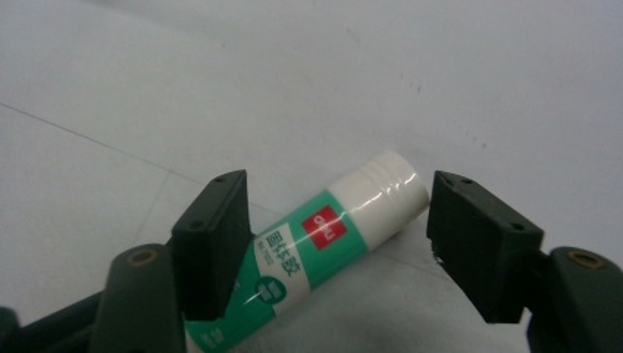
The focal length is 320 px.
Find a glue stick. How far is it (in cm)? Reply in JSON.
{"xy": [338, 227], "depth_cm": 9.9}
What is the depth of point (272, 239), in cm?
9.7
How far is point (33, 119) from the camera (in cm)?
13.4
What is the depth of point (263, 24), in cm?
14.5
